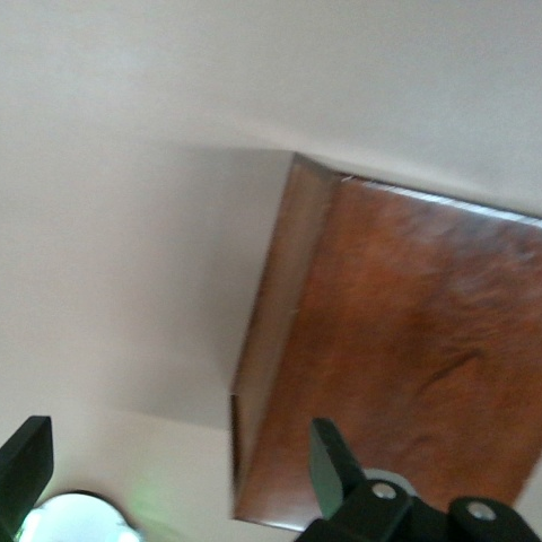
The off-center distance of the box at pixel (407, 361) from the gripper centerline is 175 millimeters right.
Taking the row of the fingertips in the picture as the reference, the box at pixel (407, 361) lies above it.
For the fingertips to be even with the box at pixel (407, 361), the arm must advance 196 millimeters.
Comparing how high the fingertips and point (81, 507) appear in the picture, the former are higher.
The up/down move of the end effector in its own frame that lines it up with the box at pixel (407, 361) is 26 millimeters down.
